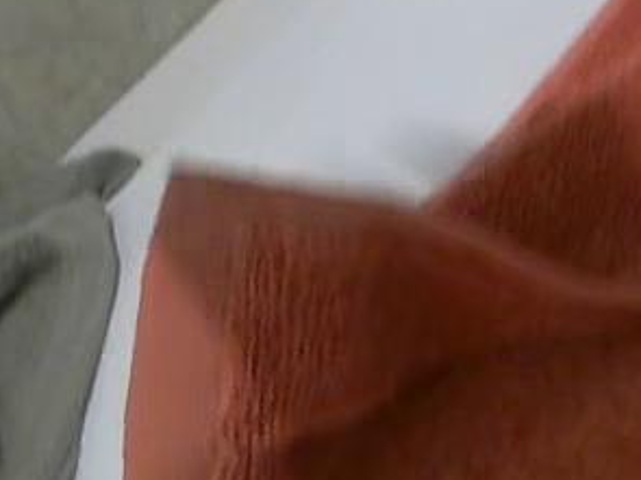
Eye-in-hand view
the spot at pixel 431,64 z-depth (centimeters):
31
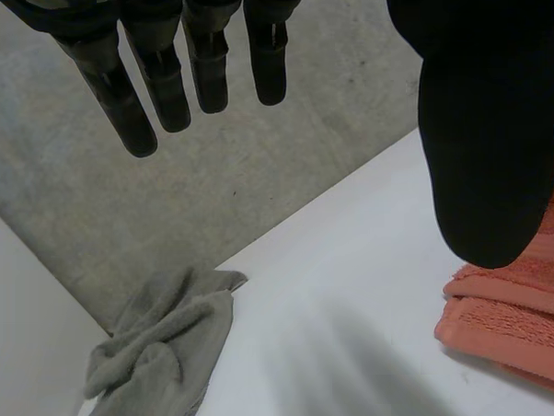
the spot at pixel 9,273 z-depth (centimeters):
55
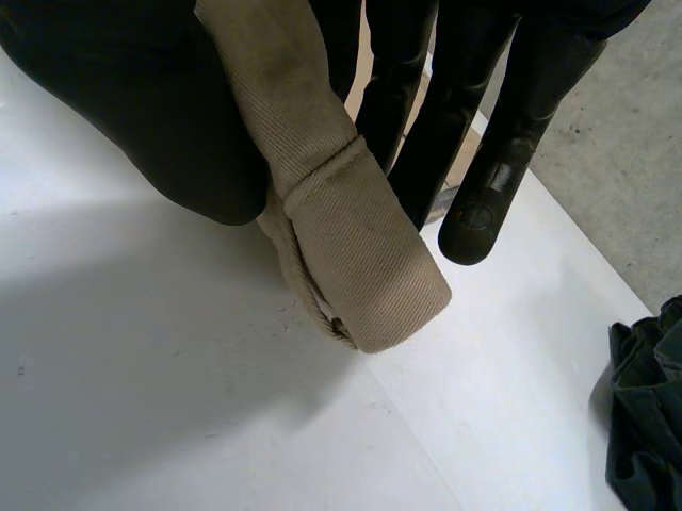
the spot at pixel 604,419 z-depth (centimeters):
27
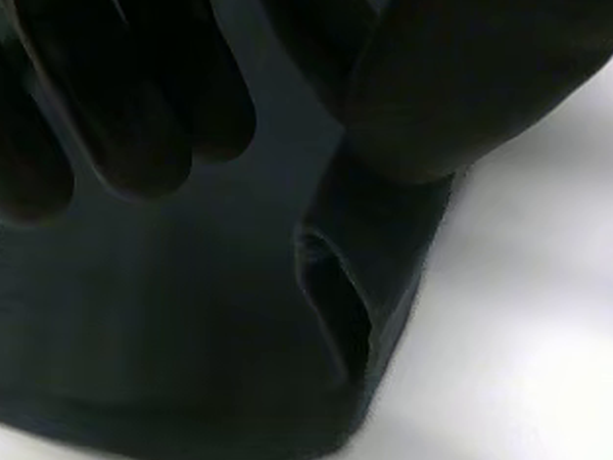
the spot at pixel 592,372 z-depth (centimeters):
23
